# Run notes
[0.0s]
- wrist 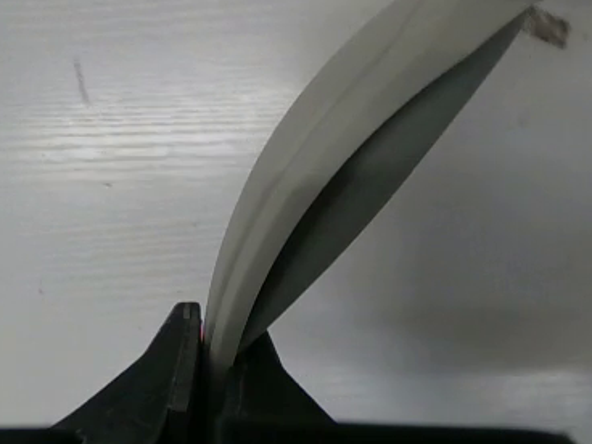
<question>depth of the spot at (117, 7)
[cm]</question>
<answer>24.8 cm</answer>
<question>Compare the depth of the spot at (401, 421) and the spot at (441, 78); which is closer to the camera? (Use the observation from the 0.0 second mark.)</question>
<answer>the spot at (441, 78)</answer>
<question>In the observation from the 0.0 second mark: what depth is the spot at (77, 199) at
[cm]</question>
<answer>26.4 cm</answer>
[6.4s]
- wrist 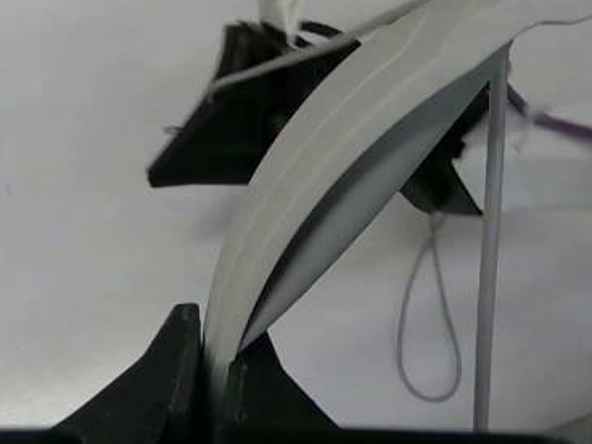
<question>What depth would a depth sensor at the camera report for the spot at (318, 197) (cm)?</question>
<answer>9.9 cm</answer>
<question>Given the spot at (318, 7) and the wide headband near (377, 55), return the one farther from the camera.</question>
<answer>the spot at (318, 7)</answer>
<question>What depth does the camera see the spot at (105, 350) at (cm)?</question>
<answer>55.6 cm</answer>
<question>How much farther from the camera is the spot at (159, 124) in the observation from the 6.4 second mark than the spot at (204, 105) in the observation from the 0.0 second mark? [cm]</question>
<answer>37.4 cm</answer>
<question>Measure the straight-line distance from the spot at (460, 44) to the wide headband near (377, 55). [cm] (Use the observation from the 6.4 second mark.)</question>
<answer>1.3 cm</answer>
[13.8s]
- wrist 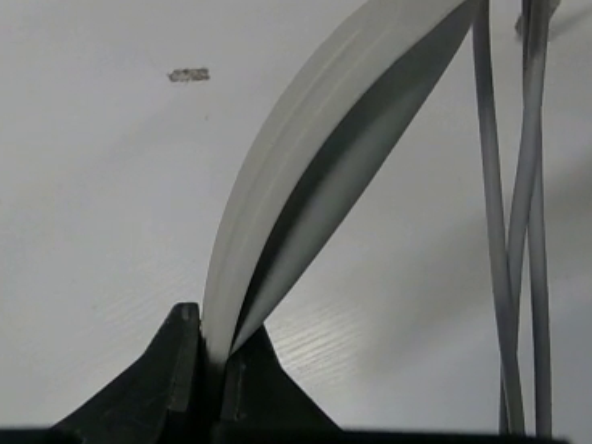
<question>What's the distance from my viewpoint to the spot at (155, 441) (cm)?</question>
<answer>7.0 cm</answer>
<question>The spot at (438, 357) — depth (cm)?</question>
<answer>39.9 cm</answer>
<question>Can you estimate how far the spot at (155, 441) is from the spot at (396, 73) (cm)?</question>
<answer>7.2 cm</answer>
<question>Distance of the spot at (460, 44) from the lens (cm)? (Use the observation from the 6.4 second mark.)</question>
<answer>9.7 cm</answer>
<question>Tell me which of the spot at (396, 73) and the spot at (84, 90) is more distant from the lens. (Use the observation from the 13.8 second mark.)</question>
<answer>the spot at (84, 90)</answer>
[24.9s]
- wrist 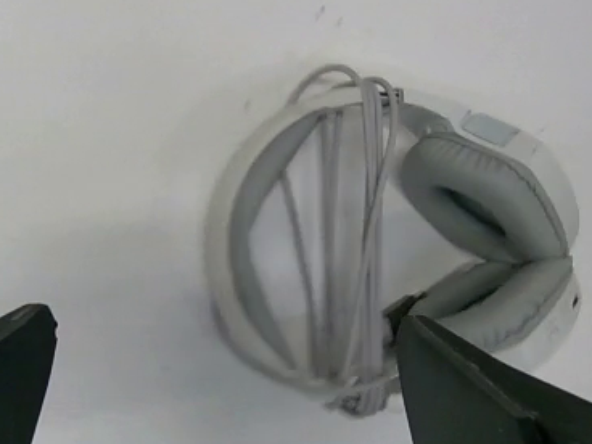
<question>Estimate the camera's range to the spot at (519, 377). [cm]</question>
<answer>10.4 cm</answer>
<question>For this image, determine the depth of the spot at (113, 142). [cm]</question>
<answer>34.0 cm</answer>
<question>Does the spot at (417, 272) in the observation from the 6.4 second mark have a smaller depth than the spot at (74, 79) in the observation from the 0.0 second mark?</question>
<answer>no</answer>
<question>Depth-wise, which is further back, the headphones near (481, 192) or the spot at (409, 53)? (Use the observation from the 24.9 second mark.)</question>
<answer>the spot at (409, 53)</answer>
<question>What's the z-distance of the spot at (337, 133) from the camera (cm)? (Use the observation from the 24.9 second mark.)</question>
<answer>40.3 cm</answer>
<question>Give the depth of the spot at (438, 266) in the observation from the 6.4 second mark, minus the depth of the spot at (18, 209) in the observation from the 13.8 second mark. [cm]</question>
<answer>15.2 cm</answer>
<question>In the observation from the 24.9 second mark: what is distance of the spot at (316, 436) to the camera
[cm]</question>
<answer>38.1 cm</answer>
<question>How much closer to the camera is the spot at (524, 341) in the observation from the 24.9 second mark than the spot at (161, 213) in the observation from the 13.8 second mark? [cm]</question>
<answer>11.1 cm</answer>
